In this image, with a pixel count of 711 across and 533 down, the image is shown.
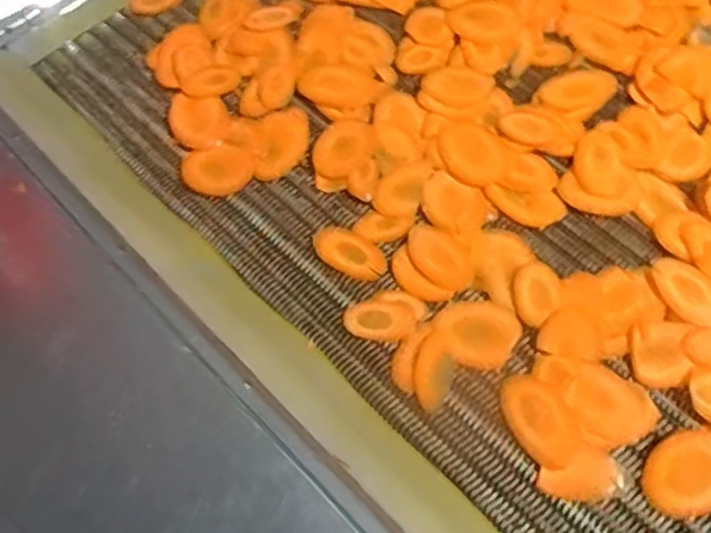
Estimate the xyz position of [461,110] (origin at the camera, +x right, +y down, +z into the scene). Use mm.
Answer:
(101, -148, 684)

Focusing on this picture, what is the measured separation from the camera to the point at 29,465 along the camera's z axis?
0.513 m

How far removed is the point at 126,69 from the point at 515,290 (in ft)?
1.514

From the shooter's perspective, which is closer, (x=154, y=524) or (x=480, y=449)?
(x=154, y=524)

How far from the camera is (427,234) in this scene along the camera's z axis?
632 mm

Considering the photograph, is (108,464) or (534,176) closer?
(108,464)

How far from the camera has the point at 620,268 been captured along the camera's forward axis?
1.993 ft

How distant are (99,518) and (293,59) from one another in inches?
18.05

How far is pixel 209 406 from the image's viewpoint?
0.520 meters

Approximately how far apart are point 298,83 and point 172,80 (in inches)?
5.21

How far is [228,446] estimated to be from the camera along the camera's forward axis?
1.666ft

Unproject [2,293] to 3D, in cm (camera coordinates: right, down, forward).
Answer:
(-28.5, 2.2, 58.2)

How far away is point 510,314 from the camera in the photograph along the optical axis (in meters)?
0.601

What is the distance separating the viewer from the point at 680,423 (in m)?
0.549

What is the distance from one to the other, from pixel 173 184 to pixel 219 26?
189mm

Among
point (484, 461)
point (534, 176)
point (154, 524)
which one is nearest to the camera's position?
point (154, 524)

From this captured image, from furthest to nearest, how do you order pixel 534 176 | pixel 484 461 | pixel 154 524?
pixel 534 176 > pixel 484 461 > pixel 154 524

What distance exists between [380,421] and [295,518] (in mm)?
110

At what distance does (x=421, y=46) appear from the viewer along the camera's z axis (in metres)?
0.727

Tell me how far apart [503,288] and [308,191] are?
0.197 metres

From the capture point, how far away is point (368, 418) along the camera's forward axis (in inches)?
22.06

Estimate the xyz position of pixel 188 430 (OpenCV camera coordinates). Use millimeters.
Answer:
(-119, 116, 515)

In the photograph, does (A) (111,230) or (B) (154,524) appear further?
(A) (111,230)
